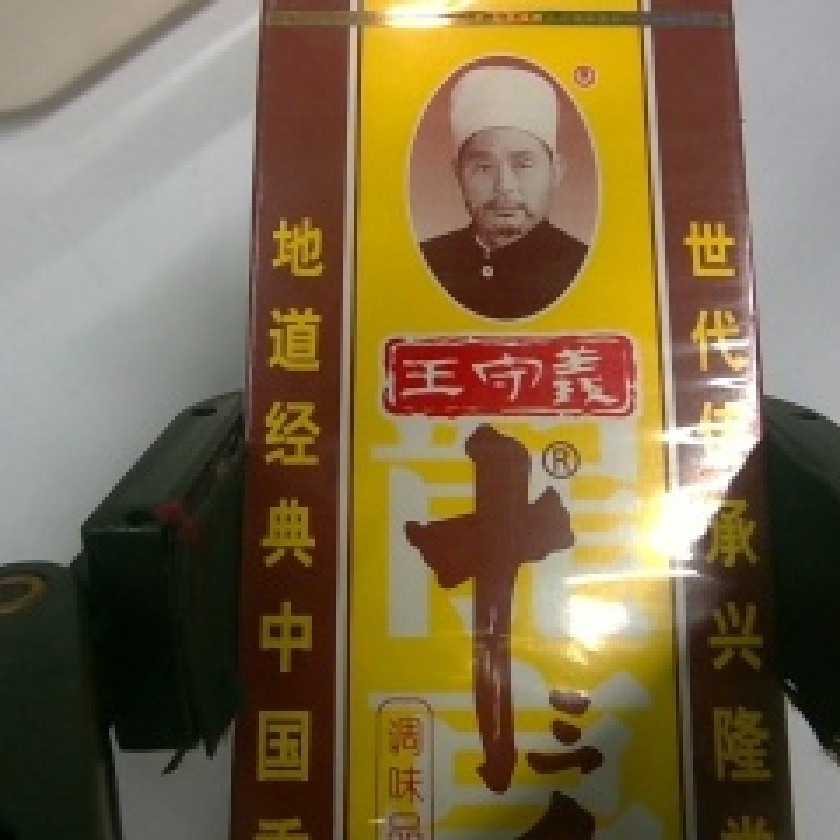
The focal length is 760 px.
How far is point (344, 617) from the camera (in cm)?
7.4
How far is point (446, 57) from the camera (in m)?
0.08
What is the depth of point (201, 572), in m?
0.07
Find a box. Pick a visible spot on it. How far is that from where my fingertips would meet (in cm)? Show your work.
Where the fingertips would meet: pixel (488, 471), depth ≈ 11.4 cm
Box: pixel (509, 610), depth ≈ 7.4 cm
Forward = object depth - fingertip depth = 7.4 - 11.4 = -4.0 cm
Right of the fingertips ≈ -0.1 cm
Down from the fingertips ≈ 1.1 cm
Distance = √(forward² + right² + down²) = √((-4.0)² + (-0.1)² + 1.1²) = 4.1 cm
